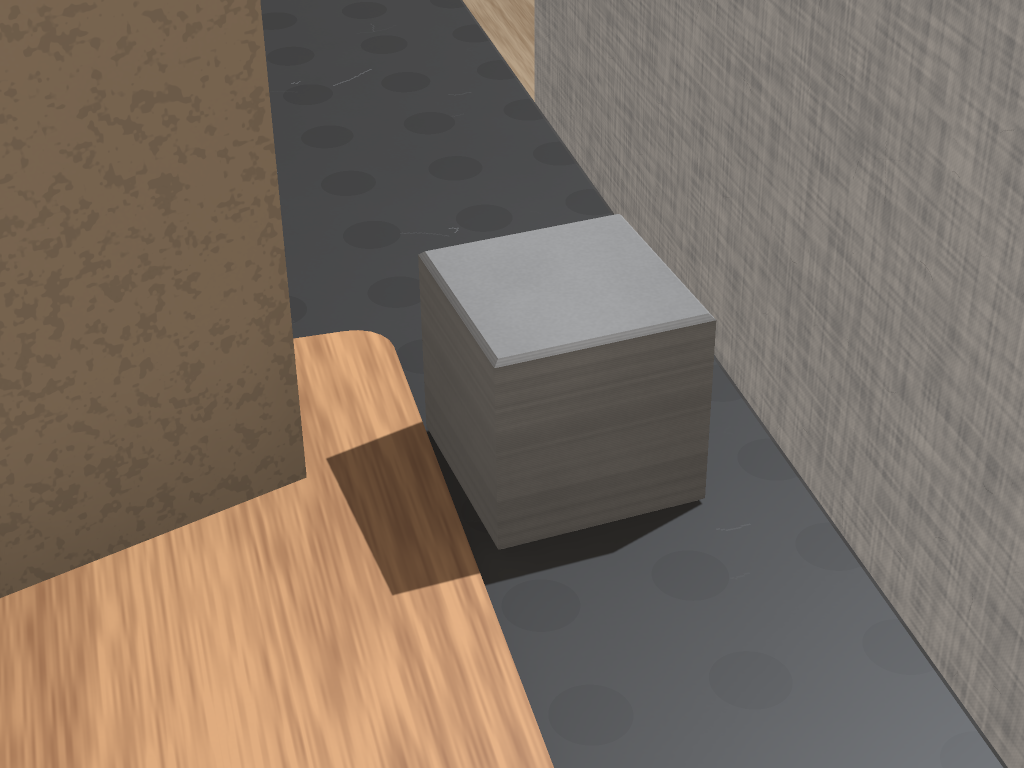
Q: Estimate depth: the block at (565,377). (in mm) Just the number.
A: 321
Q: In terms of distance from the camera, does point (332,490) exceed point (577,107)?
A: Nope.
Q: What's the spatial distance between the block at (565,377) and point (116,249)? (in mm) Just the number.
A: 84
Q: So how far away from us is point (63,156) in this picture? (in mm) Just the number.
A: 290
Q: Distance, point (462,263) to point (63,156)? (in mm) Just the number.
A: 85
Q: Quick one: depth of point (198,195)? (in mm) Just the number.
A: 308
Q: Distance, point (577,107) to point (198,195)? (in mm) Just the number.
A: 985
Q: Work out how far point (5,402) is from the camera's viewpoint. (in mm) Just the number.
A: 305
